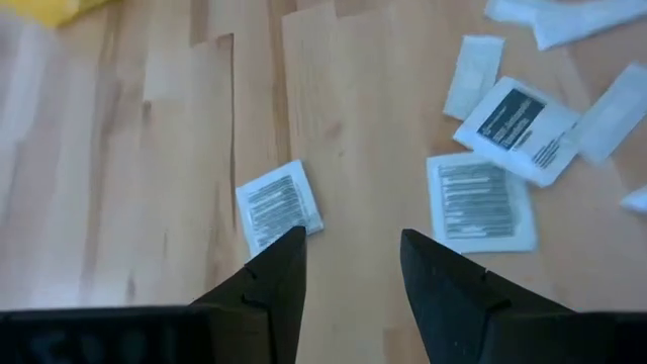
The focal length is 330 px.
Q1. Horizontal position check: is the small white printed packet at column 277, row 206 right or left of the strip in the image?
A. right
B. left
A1. B.

Q2. Relative to the small white printed packet, is the strip up or down in the image?
A. up
B. down
A2. A.

Q3. i'm wondering: would 2 in forward leave the fingertips short of the strip?
A. No
B. Yes
A3. B.

Q4. Is 1.6 in forward too short, in the sense that the gripper's fingertips would stop short of the small white printed packet?
A. Yes
B. No
A4. A.

